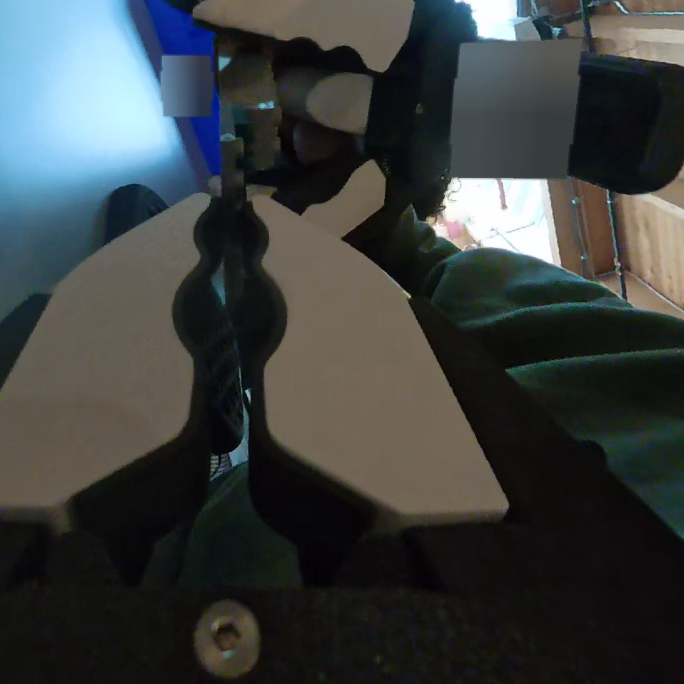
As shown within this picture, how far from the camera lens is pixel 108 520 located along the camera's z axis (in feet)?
0.218

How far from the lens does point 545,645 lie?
0.062 metres

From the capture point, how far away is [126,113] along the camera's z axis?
0.375 metres

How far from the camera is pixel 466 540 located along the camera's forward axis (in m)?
0.069

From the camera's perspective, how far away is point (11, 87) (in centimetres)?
21.9

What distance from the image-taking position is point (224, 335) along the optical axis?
14.47 inches
